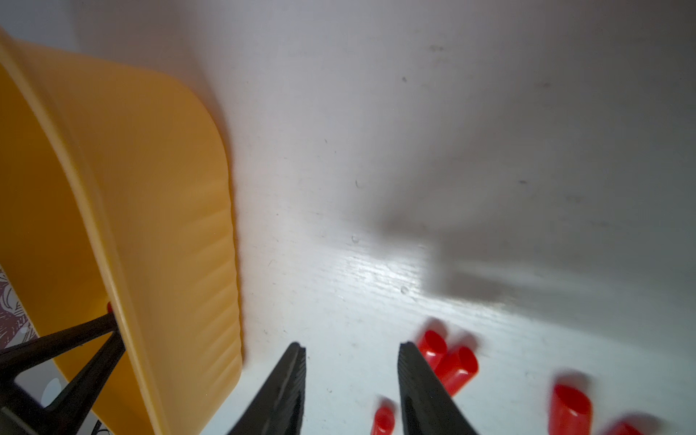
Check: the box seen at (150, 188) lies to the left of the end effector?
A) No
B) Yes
B
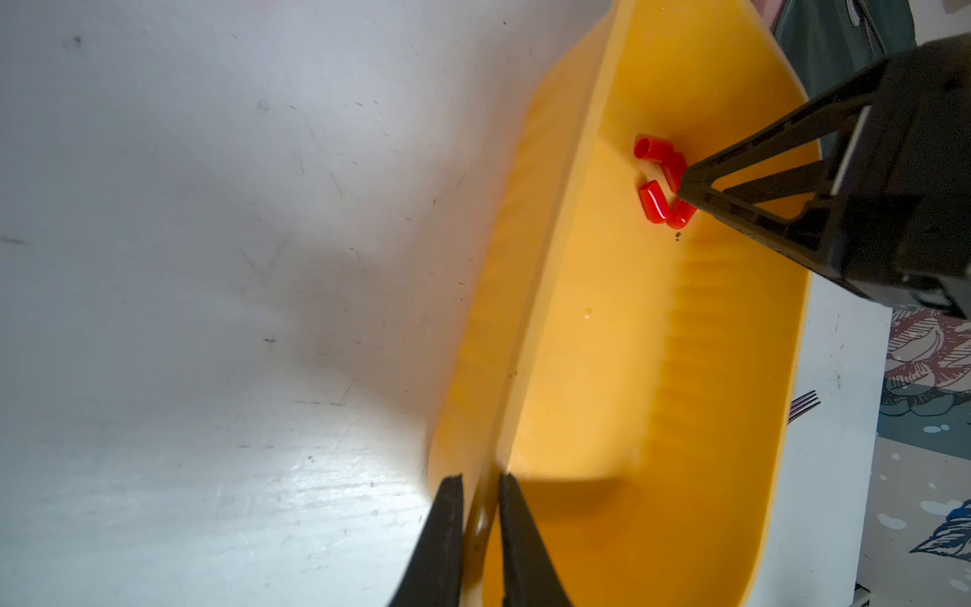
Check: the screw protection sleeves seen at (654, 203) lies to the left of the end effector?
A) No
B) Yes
A
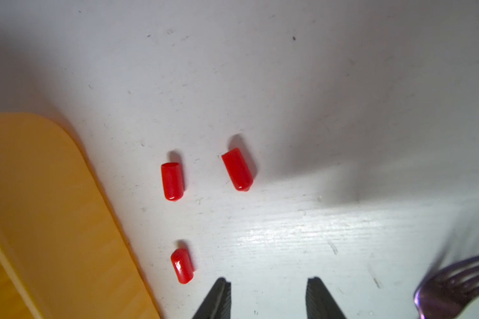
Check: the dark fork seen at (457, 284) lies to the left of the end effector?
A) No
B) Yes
A
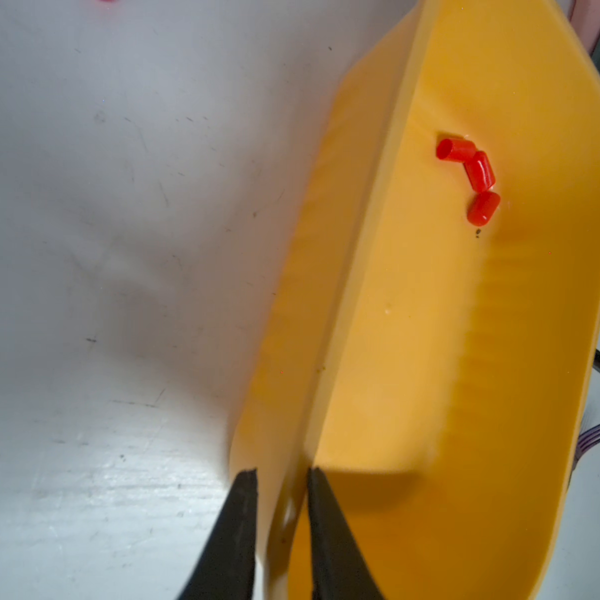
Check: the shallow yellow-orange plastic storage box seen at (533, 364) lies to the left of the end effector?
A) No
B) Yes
A
